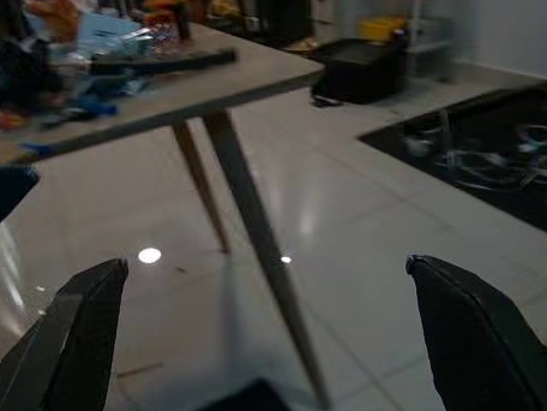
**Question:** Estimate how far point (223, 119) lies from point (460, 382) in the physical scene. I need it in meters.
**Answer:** It's about 0.750 meters.

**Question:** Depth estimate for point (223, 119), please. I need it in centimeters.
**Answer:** Depth: 81.0 centimeters.

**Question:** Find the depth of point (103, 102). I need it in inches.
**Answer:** Estimated at 27.7 inches.

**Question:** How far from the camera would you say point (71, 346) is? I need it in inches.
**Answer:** Approximately 3.0 inches.

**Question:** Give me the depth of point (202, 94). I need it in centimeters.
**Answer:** I'd say 69.9 centimeters.

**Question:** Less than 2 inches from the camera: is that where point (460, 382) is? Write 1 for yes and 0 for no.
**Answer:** 0

